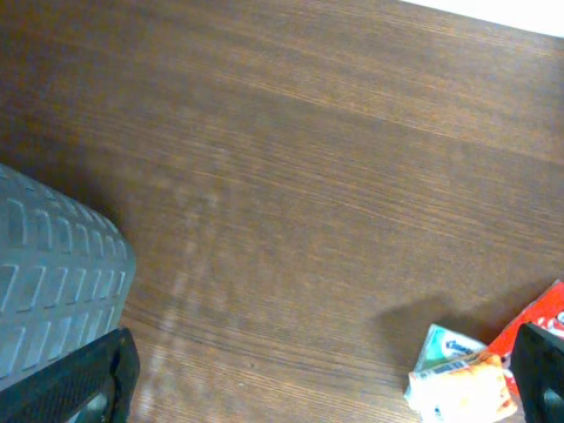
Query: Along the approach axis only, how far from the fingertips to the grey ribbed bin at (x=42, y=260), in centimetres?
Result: 12
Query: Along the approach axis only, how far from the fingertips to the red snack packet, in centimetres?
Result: 21
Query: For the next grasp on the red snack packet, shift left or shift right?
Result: right
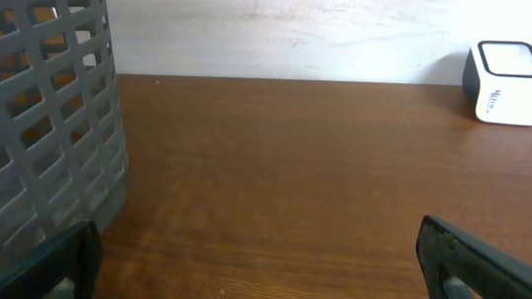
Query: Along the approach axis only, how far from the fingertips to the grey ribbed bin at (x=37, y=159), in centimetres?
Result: 10
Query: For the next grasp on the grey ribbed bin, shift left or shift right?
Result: left
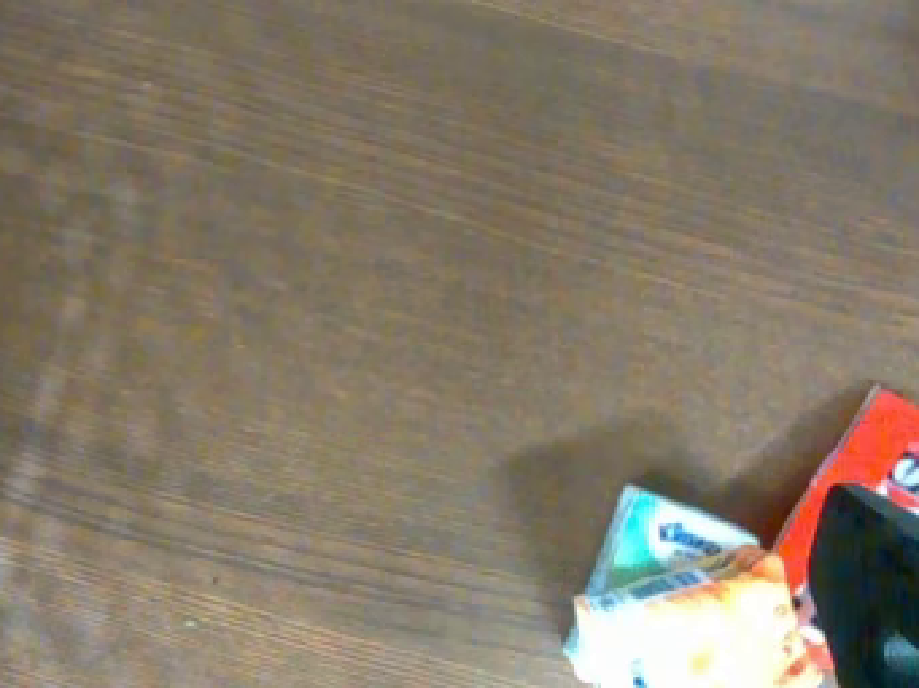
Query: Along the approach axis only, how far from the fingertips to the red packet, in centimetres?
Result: 22
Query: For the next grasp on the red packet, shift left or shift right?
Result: right
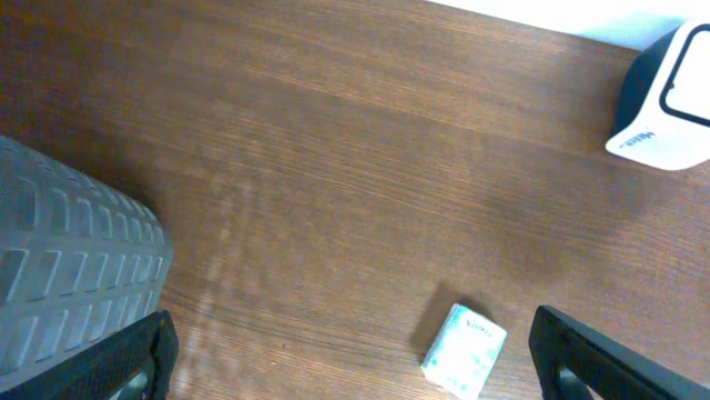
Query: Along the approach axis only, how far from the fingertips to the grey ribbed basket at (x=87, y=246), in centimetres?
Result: 12
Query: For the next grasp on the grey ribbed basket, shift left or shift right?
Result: left
